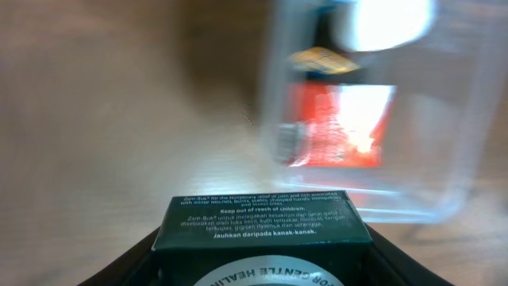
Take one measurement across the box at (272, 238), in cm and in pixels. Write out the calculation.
Physical size ~ 5.6 cm
Opposite edges: (156, 238), (371, 238)
Apparent size = 371 - 156 = 215 px
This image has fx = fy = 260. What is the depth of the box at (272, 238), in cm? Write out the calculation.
Distance from the camera = focal length * physical size / apparent size = 260 * 5.6 / 215 = 6.8 cm
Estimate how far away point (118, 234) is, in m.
0.228
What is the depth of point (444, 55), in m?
0.257
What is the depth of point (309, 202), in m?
0.077
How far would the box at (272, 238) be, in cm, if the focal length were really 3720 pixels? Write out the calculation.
Distance from the camera = focal length * physical size / apparent size = 3720 * 5.6 / 215 = 96.9 cm
